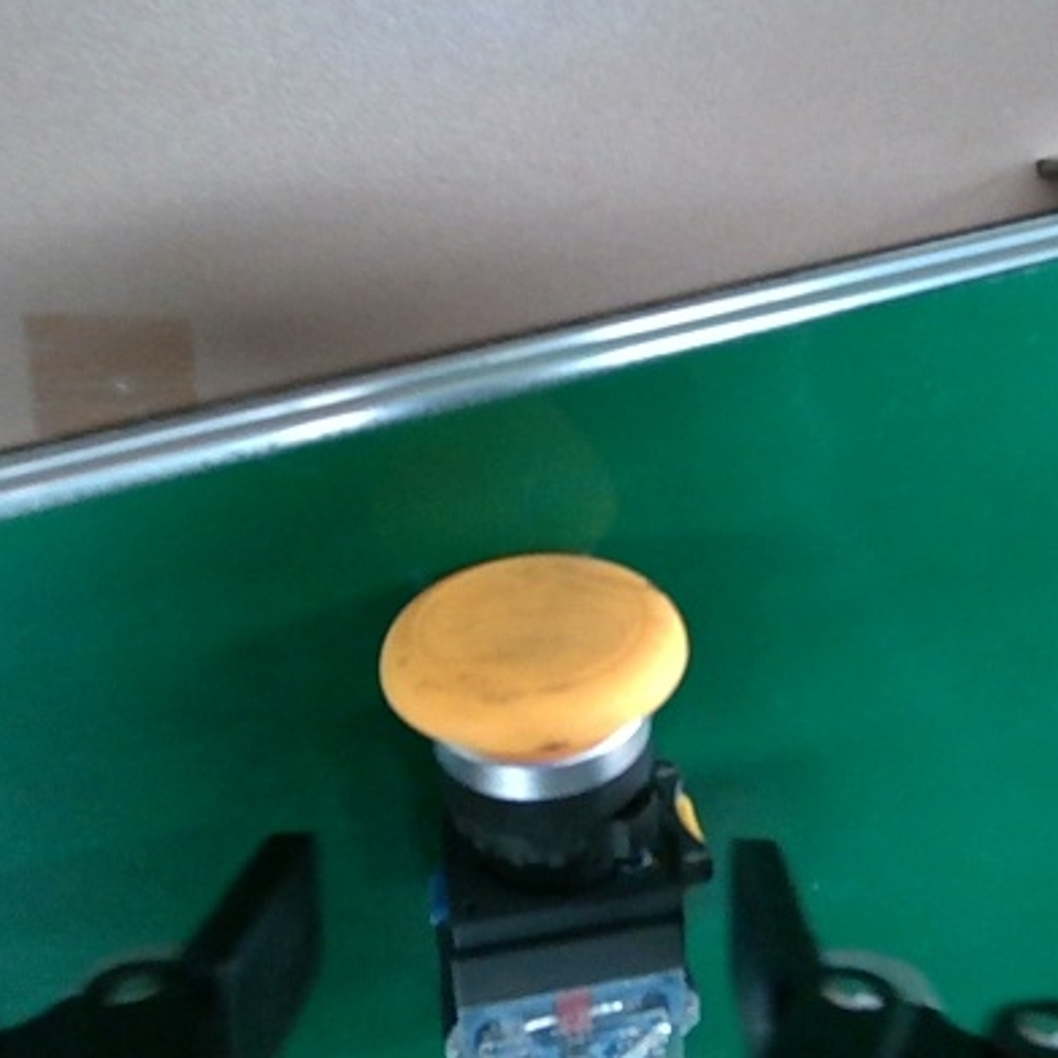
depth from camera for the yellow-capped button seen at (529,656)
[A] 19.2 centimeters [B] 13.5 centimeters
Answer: [B] 13.5 centimeters
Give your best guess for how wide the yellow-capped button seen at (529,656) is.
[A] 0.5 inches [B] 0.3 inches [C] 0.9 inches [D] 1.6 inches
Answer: [D] 1.6 inches
